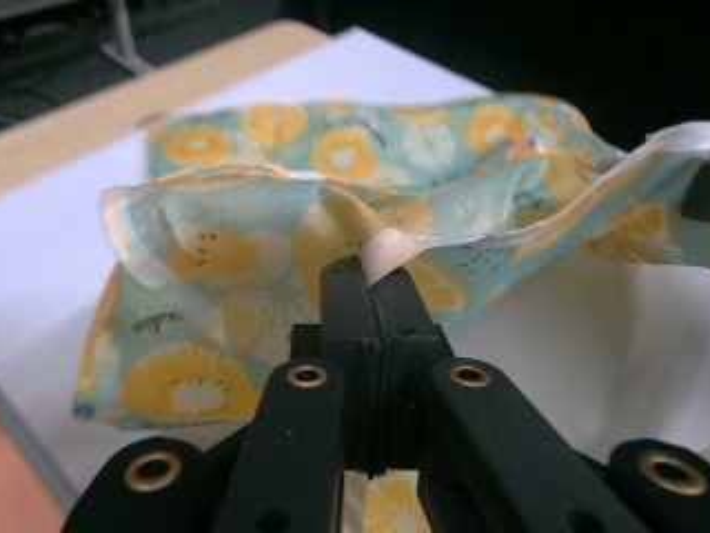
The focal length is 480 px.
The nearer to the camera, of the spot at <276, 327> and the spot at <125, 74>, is the spot at <276, 327>.
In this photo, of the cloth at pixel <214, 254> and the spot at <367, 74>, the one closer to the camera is the cloth at pixel <214, 254>.
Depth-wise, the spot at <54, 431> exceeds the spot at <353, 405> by 14.0 centimeters.
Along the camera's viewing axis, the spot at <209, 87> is 45.1 centimeters out.
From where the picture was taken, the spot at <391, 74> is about 47.3 centimeters away.
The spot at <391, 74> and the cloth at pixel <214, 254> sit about 37.7 centimeters from each other.
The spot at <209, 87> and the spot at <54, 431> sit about 34.1 centimeters from each other.
